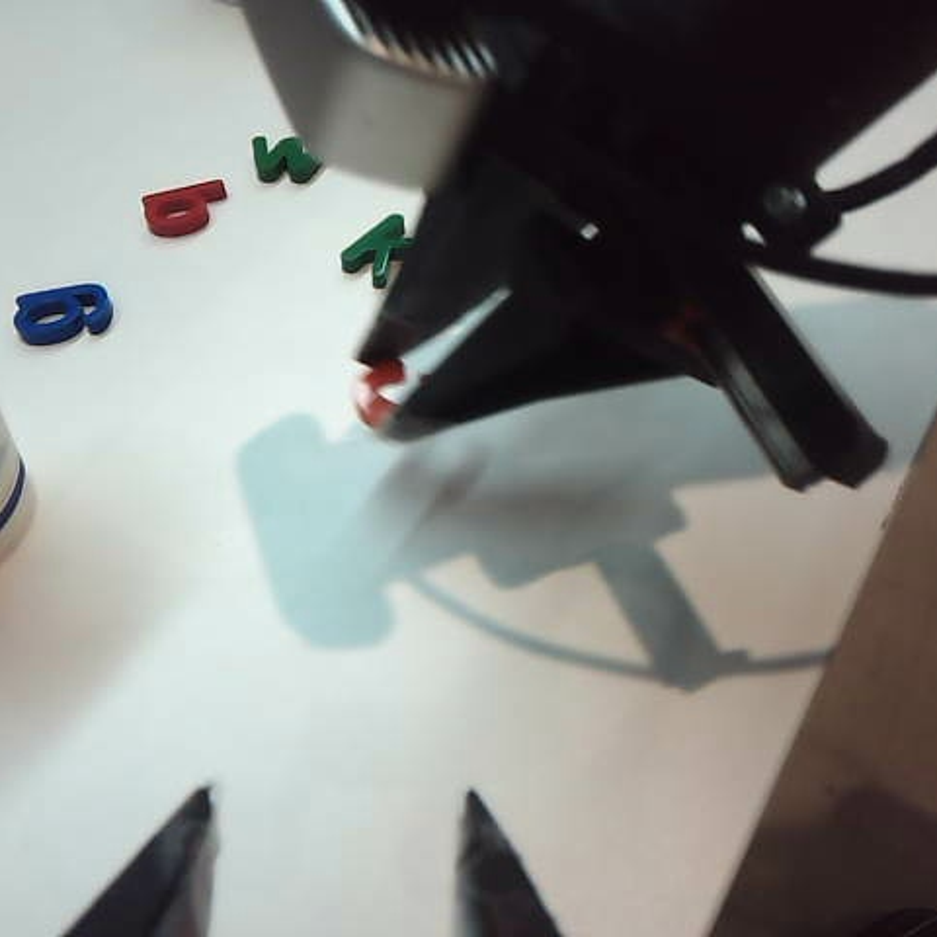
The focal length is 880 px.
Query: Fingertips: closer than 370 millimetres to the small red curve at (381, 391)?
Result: yes
